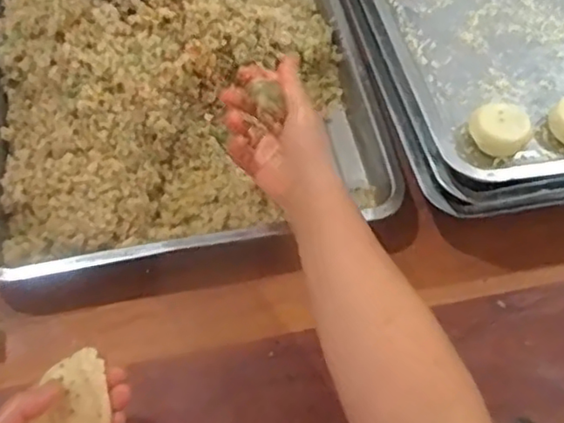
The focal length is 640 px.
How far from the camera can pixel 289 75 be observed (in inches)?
21.27

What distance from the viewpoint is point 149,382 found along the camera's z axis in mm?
534

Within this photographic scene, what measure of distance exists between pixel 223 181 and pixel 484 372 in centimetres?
28.8

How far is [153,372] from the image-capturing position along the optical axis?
1.766 ft

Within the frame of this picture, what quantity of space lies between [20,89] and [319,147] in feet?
1.12

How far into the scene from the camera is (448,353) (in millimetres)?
431

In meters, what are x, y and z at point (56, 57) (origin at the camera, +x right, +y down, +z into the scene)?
(-0.218, -0.148, 0.606)

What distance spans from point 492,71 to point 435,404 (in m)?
0.37

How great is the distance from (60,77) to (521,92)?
1.481 feet

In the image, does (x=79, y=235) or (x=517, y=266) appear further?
(x=517, y=266)

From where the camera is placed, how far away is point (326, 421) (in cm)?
54.2

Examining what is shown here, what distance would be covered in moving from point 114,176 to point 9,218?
11.1 cm

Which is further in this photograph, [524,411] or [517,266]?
[517,266]

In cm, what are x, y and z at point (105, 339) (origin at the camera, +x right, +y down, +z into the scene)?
(-15.4, 11.2, 56.5)

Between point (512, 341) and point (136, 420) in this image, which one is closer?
point (136, 420)

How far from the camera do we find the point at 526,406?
1.804ft

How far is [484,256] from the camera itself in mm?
627

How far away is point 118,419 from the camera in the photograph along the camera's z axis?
0.44 meters

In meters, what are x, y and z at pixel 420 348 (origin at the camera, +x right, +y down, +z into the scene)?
(0.092, 0.090, 0.437)

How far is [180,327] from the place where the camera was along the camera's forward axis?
0.58 meters

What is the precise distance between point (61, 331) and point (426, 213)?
36.0 centimetres
